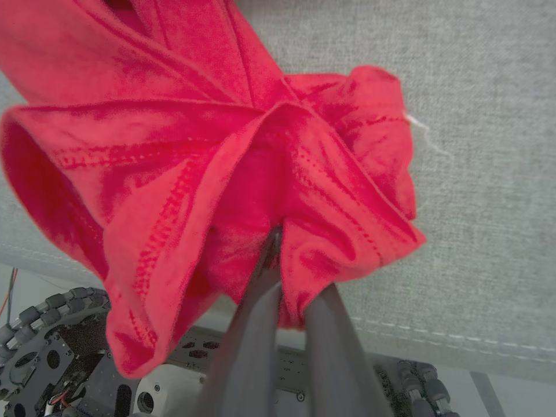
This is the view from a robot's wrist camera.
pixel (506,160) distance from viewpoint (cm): 9
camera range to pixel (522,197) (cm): 9
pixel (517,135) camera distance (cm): 9
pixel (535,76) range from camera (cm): 9
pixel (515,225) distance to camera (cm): 9
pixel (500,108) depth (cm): 9
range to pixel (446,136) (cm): 9
